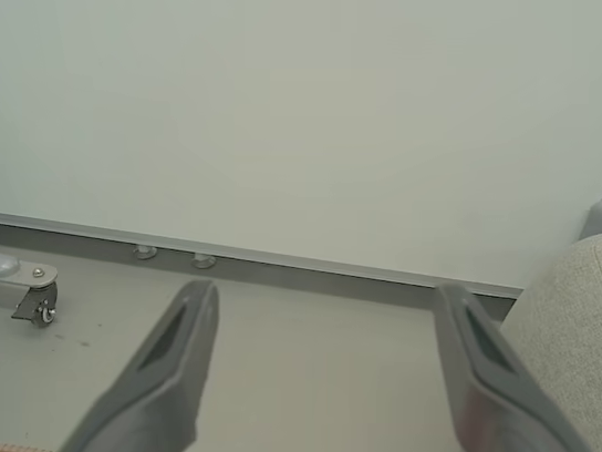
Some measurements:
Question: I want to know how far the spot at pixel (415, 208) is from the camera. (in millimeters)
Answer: 738 mm.

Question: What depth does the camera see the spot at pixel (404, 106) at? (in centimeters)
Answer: Approximately 67.1 cm.

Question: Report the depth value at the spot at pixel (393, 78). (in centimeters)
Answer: Depth: 65.7 cm.

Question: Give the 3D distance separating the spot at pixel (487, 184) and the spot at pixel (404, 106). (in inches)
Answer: ~5.9 in

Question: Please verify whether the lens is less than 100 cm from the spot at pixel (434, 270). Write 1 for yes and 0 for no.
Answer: 1

